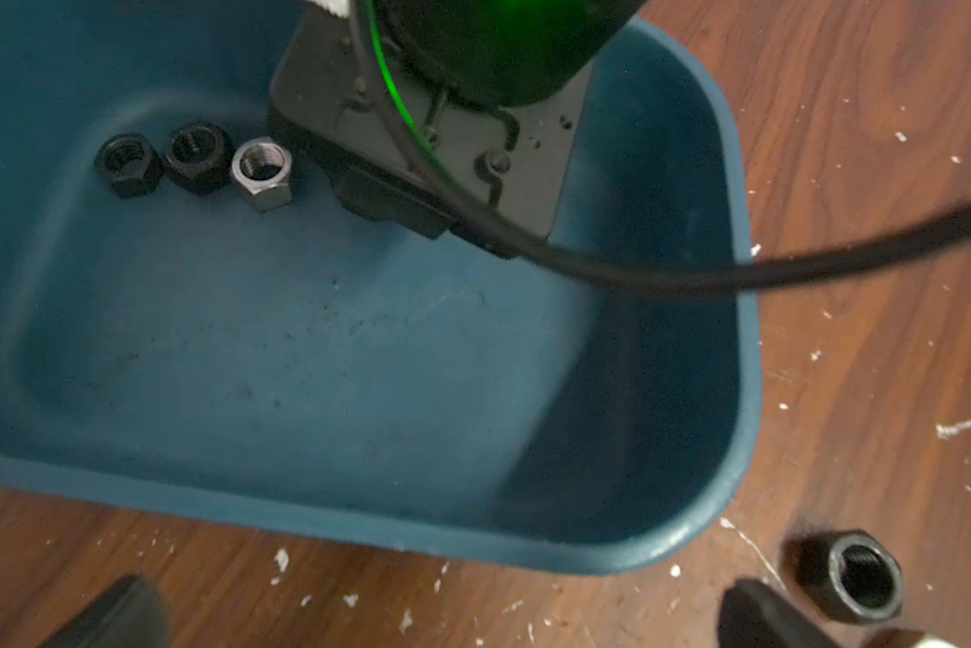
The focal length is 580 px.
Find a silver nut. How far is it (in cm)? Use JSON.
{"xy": [263, 165], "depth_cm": 23.5}
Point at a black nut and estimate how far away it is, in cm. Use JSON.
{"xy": [200, 147], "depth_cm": 23.3}
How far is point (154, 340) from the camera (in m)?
0.207
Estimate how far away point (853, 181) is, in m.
0.254
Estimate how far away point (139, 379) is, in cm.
20.1
